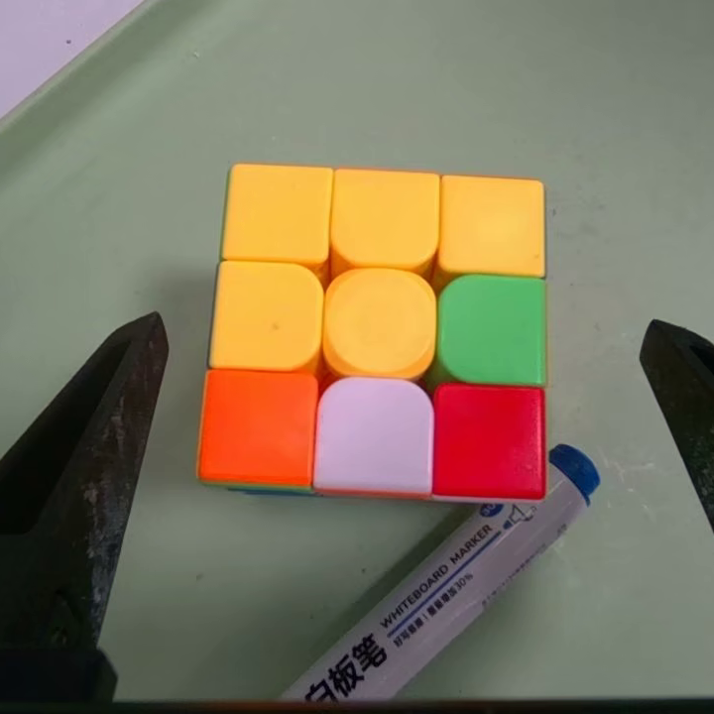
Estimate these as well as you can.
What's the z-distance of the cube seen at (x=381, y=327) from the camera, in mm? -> I'd say 105 mm.
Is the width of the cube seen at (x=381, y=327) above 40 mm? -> nope
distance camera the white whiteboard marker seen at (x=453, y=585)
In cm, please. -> The camera is 13.3 cm from the white whiteboard marker seen at (x=453, y=585).
